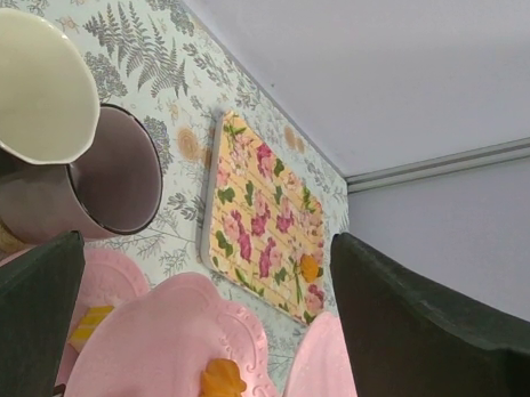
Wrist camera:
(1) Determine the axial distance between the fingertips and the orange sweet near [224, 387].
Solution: roughly 1.8 centimetres
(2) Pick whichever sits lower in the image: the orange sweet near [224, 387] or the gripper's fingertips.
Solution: the orange sweet near [224, 387]
